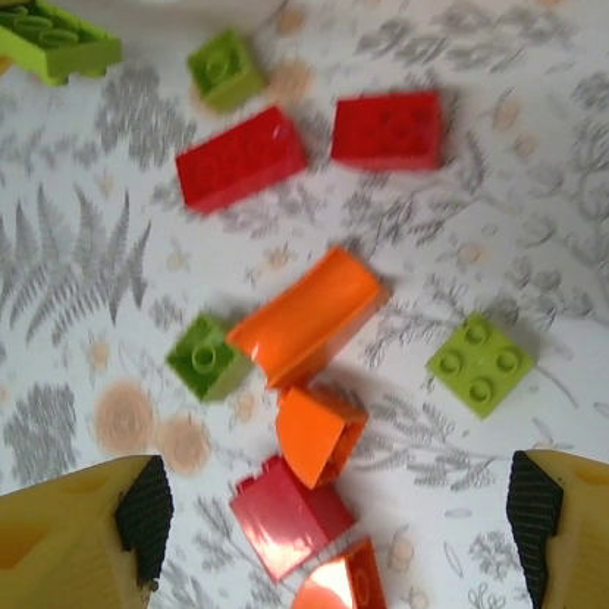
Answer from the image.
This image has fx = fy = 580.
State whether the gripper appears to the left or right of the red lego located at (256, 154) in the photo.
right
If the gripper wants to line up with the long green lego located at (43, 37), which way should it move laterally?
left
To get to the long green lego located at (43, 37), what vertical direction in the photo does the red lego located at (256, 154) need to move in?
up
